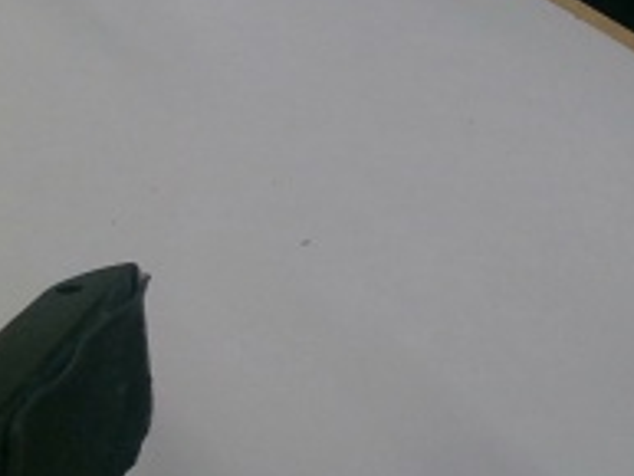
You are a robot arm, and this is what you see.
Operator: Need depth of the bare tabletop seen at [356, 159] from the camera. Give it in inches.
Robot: 9.8 inches
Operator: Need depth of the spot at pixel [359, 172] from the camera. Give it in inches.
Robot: 9.6 inches
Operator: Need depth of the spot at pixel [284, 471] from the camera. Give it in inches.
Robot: 6.0 inches
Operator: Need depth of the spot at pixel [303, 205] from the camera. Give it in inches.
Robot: 8.8 inches
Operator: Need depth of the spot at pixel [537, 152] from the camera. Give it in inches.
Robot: 11.3 inches
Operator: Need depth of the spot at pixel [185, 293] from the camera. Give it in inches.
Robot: 7.2 inches
